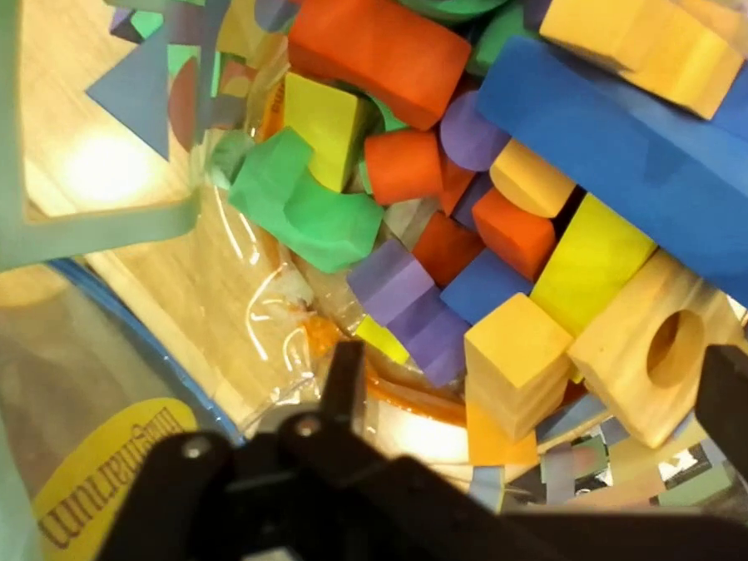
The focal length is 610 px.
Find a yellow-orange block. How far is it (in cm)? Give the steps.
Pixel: (530, 181)
Edge pixels: (496, 158), (562, 206)
Size in pixels = √((562 - 496)² + (206 - 158)²) = 82 px
True size ≈ 3.6 cm
Distance = focal length · true size / size in pixels = 610 · 3.6 / 82 = 26.8 cm
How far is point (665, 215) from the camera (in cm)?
23.9
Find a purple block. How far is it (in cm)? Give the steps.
Pixel: (389, 280)
Edge pixels: (363, 308), (419, 264)
Size in pixels = √((419 - 363)² + (308 - 264)²) = 71 px
True size ≈ 3.7 cm
Distance = focal length · true size / size in pixels = 610 · 3.7 / 71 = 31.8 cm
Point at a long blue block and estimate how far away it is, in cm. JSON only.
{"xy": [722, 202], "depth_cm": 22.6}
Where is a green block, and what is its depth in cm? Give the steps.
Pixel: (323, 221)
Edge pixels: (248, 155), (366, 254)
Size in pixels = √((366 - 248)² + (254 - 155)²) = 154 px
True size ≈ 8.2 cm
Distance = focal length · true size / size in pixels = 610 · 8.2 / 154 = 32.5 cm
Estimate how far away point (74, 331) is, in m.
0.369
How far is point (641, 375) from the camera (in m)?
0.268
